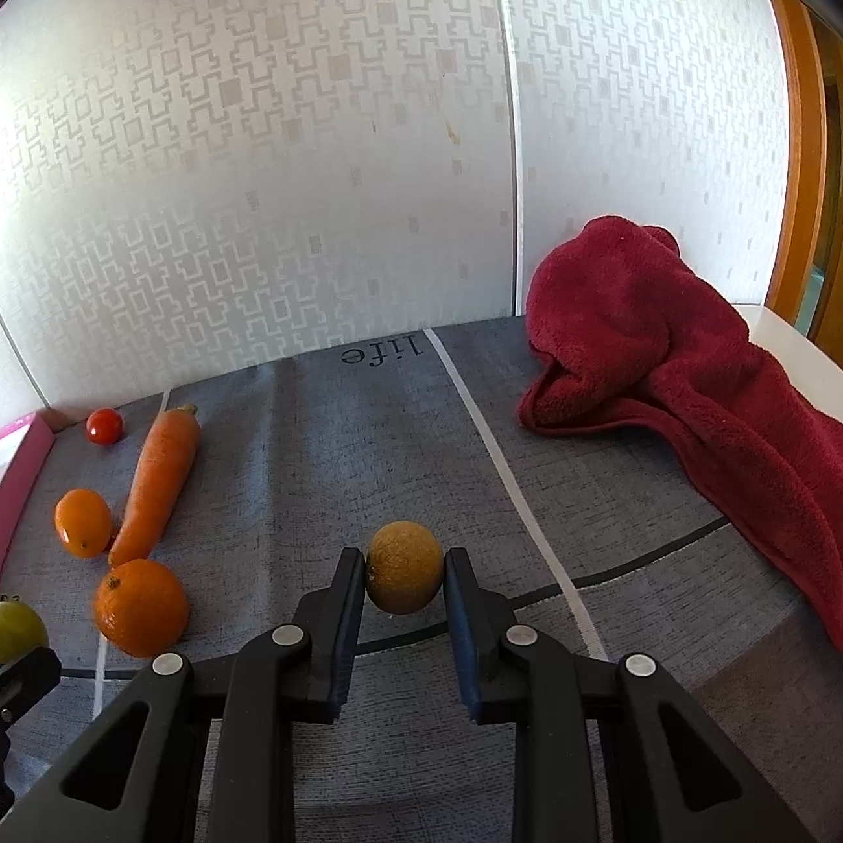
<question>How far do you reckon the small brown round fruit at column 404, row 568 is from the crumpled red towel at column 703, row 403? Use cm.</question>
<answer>about 15.6 centimetres</answer>
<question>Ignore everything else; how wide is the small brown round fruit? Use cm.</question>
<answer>about 2.3 centimetres</answer>
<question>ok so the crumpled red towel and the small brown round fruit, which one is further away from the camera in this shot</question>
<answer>the crumpled red towel</answer>
